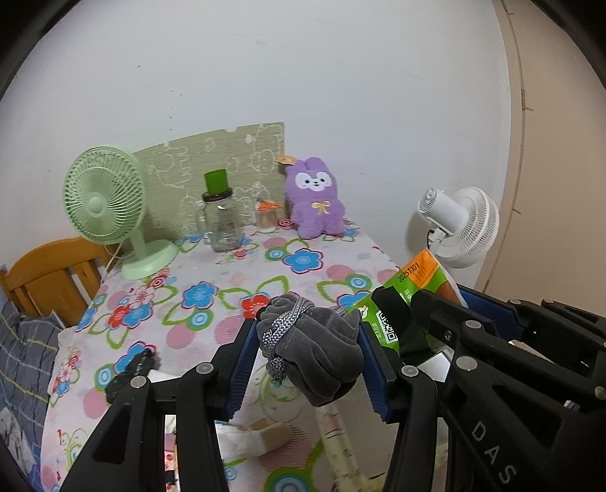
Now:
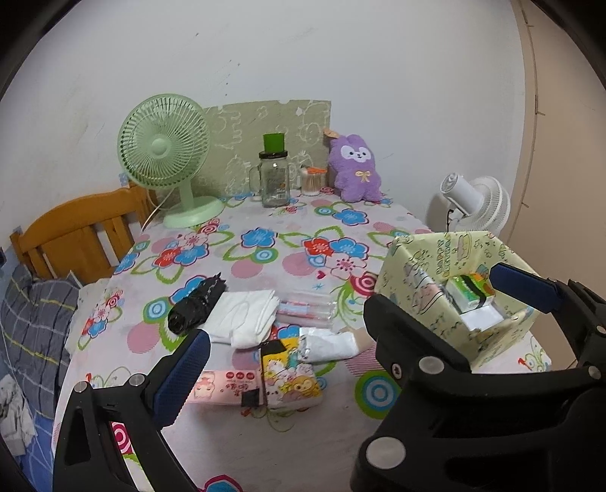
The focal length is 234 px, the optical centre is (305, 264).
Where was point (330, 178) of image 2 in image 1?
[289, 209]
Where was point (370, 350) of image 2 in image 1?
[287, 445]
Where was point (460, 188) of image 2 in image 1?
[441, 206]
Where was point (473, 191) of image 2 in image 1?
[455, 207]
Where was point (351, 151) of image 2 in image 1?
[307, 179]
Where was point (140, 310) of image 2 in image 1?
[93, 375]
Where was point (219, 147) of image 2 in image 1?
[170, 187]
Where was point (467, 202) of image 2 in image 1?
[449, 220]
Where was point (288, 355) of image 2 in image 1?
hidden
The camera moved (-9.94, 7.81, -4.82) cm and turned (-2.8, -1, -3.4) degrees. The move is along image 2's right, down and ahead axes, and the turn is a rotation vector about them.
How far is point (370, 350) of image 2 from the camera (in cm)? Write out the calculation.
Same point in image 1: (287, 445)
Lens distortion: too large to triangulate
Depth ~ 24.4 cm
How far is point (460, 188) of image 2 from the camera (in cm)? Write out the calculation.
Same point in image 1: (441, 206)
Lens distortion: too large to triangulate
Depth ~ 62.1 cm
